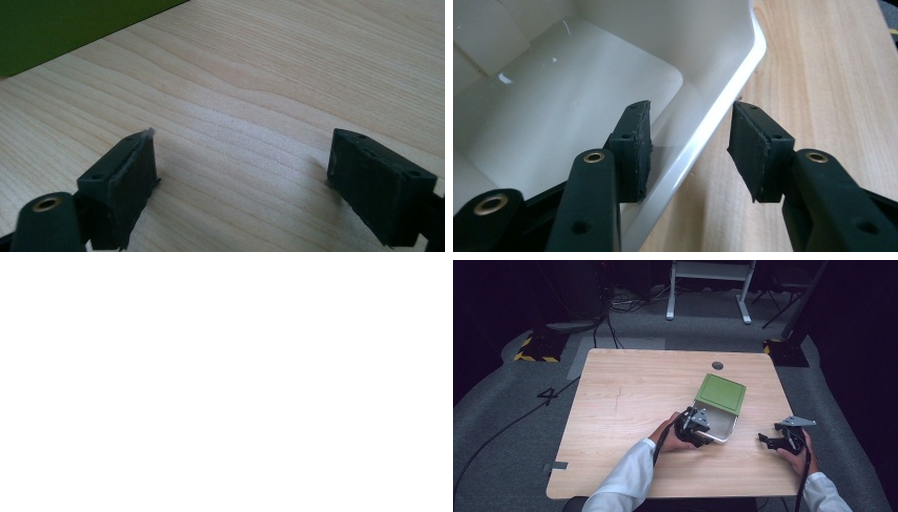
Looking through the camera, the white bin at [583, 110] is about 16.1 cm away.
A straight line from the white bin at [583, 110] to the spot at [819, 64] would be 18.8 cm long.
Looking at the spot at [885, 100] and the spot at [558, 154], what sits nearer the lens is the spot at [558, 154].
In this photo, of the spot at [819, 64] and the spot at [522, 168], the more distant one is the spot at [819, 64].
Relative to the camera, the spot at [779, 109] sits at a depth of 16.3 cm.
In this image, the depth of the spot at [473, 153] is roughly 13.8 cm.
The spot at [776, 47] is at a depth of 19.1 cm.
